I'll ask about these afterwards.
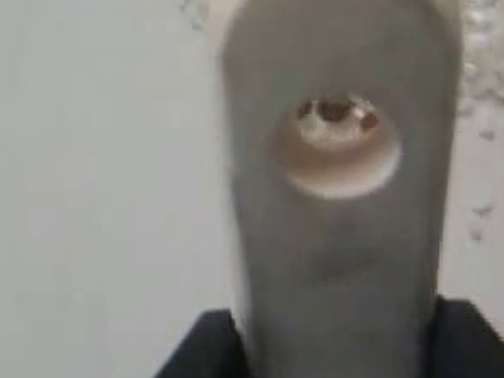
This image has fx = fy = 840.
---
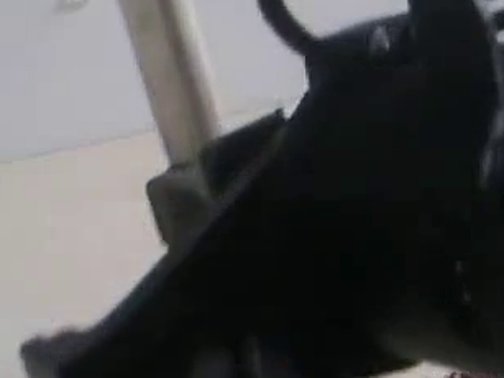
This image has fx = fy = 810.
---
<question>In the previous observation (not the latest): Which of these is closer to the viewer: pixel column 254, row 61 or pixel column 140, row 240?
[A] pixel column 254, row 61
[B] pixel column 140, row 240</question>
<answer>A</answer>
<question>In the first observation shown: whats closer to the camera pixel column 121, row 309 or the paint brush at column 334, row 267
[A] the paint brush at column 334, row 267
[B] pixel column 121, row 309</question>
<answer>A</answer>
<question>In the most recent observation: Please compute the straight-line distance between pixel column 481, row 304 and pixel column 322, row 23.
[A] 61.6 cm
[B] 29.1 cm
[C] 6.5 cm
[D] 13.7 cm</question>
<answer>A</answer>
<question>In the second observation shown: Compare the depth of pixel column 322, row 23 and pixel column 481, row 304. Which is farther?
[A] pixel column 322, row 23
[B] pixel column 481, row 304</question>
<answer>A</answer>
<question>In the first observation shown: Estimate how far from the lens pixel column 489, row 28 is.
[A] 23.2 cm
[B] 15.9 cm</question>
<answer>B</answer>
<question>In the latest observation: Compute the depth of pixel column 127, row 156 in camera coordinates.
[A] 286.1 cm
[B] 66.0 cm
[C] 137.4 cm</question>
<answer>B</answer>
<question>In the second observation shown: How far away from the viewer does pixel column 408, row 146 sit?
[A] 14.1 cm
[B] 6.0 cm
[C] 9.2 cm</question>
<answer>A</answer>
